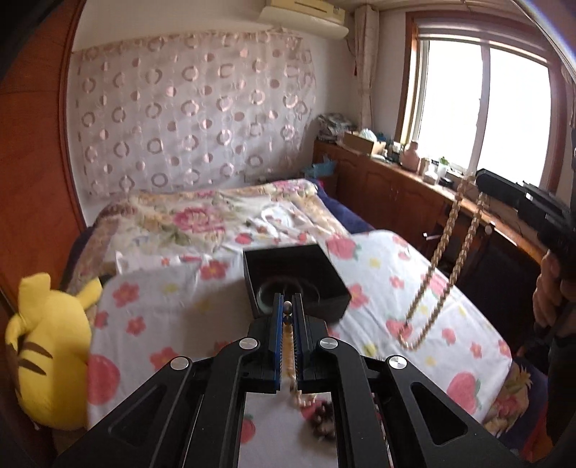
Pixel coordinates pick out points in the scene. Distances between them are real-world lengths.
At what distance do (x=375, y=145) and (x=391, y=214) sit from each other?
1.989ft

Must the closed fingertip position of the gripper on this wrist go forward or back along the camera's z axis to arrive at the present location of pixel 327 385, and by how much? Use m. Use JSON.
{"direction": "back", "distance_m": 0.065}

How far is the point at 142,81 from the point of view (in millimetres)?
1143

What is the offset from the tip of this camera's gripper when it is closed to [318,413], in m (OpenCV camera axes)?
(0.034, 0.150, 0.060)

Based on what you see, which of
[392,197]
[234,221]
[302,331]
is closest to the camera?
[302,331]

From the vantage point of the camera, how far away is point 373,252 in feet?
1.531

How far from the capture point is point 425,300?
35.4 cm

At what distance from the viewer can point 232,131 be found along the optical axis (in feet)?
5.882

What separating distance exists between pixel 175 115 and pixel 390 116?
1.955 meters

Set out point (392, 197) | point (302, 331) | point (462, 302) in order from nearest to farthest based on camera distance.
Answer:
point (302, 331), point (462, 302), point (392, 197)

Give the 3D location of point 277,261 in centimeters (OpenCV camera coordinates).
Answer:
(-1.7, 2.7, 36.4)

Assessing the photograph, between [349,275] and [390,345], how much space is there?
0.156 m

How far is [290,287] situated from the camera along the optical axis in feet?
1.125

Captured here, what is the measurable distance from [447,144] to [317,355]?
6.862 ft

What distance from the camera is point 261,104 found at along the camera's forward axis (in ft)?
5.690

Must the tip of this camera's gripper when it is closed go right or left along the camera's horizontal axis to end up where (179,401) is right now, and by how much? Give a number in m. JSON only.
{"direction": "left", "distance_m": 0.033}

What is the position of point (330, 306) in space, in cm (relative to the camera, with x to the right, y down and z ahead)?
(5.6, 8.1, 27.8)

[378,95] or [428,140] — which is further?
[378,95]

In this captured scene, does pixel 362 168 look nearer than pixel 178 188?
Yes

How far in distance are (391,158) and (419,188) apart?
0.551 metres

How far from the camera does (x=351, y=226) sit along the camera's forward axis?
3.699 feet

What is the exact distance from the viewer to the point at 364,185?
5.653 feet

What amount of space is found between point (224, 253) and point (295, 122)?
1.697 meters

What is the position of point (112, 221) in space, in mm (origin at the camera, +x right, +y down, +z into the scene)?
(-912, -123, 881)

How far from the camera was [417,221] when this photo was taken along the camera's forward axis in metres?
1.328

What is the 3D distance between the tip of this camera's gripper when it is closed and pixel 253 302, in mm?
159

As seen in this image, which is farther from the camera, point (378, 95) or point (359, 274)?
point (378, 95)
